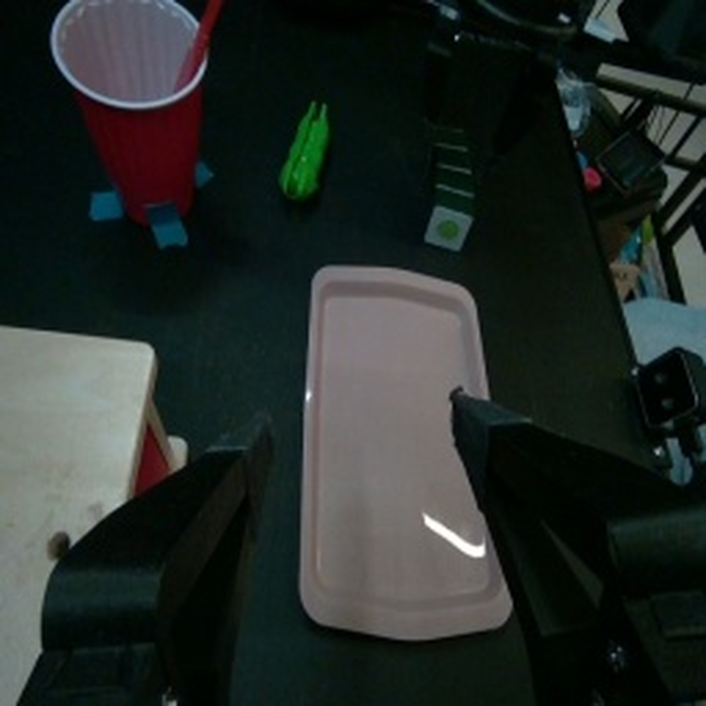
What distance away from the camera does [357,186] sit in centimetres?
43.9

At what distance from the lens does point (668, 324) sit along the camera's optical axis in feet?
2.055

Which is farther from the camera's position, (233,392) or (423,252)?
(423,252)

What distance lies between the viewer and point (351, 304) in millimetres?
377

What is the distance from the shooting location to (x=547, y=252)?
0.453 metres

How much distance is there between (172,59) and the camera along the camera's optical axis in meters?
0.340

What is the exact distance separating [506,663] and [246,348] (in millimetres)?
257

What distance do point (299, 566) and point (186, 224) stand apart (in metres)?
0.243

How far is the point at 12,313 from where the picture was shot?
0.327 m

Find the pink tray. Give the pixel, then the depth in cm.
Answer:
[401, 415], 34.9 cm

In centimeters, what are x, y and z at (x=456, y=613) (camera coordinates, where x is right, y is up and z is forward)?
(6.9, -13.1, 29.1)

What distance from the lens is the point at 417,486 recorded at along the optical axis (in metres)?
0.328

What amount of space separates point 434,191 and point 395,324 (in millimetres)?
105

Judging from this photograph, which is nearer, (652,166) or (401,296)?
(401,296)

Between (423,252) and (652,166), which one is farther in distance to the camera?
(652,166)

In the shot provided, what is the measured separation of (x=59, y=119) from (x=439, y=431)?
411 mm

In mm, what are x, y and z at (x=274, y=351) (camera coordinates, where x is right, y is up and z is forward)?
(-65, 3, 353)

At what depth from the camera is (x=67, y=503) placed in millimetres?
182
